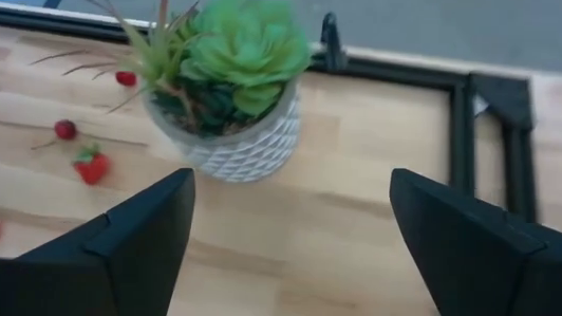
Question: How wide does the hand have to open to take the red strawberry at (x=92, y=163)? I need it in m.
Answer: I'd estimate 0.031 m.

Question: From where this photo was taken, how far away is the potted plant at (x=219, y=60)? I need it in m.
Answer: That's 0.241 m.

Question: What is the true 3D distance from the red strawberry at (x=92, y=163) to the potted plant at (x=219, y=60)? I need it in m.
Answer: approx 0.213 m

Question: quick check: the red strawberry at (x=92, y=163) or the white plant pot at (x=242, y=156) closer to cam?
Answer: The nearer one is the white plant pot.

